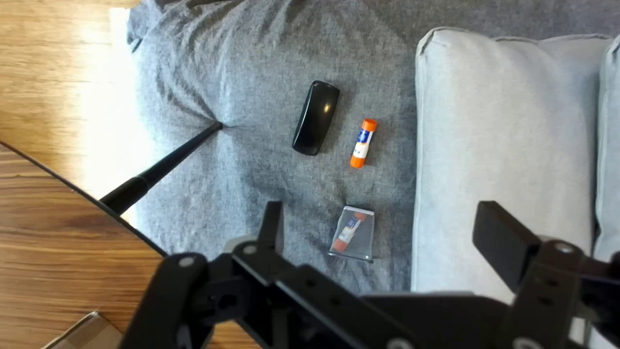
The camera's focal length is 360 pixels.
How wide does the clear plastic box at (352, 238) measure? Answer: Roughly 3.2 in
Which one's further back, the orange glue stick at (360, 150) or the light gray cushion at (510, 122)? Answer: The orange glue stick
